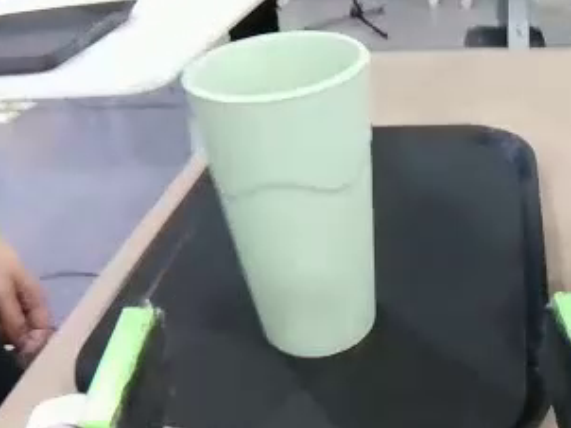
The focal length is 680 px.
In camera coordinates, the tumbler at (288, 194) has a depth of 31 centimetres.
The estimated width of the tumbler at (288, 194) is 7 centimetres.
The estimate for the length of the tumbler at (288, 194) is 17 centimetres.
